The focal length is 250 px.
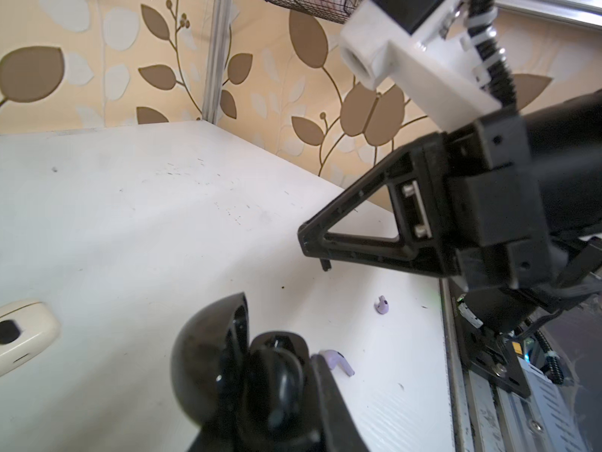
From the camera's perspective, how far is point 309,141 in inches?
28.54

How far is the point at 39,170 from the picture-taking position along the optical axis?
328mm

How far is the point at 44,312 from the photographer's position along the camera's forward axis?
176 millimetres

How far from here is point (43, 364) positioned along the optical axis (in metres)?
0.168

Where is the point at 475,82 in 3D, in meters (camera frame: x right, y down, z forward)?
(0.091, -0.071, 0.142)

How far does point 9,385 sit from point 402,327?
0.368m

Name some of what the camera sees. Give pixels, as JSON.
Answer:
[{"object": "black charging case", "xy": [207, 353]}]

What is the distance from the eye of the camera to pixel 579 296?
0.278 metres

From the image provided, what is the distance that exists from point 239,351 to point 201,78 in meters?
0.829

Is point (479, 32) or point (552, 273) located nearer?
point (552, 273)

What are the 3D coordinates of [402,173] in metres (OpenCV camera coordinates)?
(0.049, -0.025, 0.131)

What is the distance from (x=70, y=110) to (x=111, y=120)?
3.29 inches

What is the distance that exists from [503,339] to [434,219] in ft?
1.111

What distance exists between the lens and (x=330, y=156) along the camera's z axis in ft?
2.351

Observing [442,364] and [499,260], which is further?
[442,364]

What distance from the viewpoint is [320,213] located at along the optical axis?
15.7cm

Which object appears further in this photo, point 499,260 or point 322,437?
point 499,260

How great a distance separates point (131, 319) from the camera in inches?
8.50
